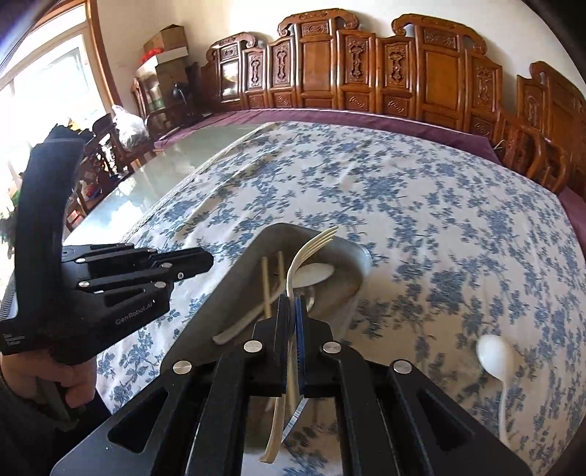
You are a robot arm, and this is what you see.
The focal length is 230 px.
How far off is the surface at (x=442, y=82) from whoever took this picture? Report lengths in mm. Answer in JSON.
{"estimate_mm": 703}
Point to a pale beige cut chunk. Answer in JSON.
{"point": null}
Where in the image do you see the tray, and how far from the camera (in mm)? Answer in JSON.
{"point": [234, 278], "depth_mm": 223}
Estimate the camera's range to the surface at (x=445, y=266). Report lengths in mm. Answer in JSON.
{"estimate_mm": 236}
